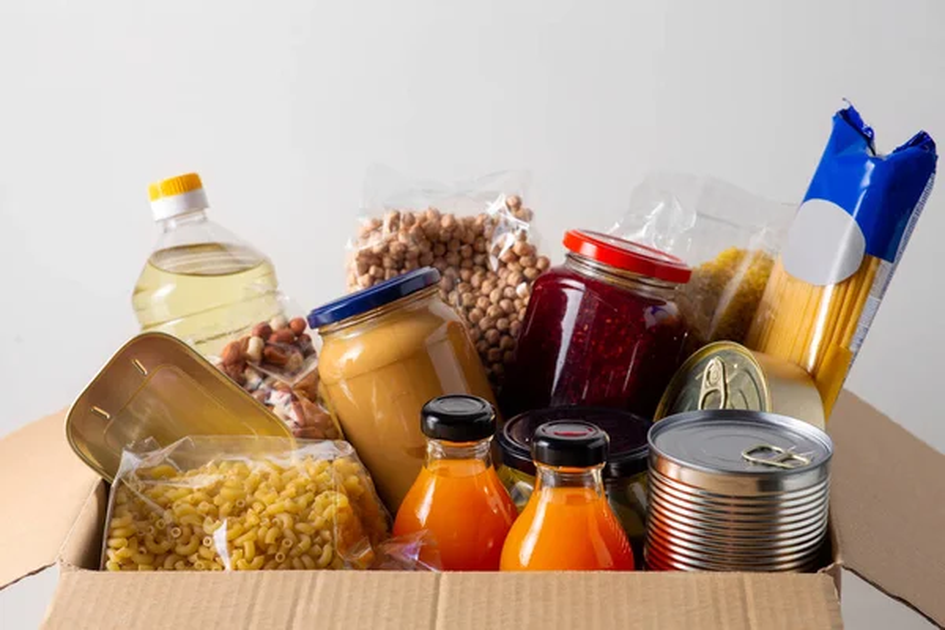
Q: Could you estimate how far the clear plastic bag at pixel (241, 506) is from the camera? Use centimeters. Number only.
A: 86.6
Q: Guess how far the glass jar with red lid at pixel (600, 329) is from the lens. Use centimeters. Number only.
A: 97.6
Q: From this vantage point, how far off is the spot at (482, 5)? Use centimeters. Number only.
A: 122.9
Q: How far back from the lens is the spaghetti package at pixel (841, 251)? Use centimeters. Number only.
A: 93.5
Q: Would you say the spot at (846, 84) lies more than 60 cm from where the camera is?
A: yes
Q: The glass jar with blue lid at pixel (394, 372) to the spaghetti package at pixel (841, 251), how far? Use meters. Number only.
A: 0.254
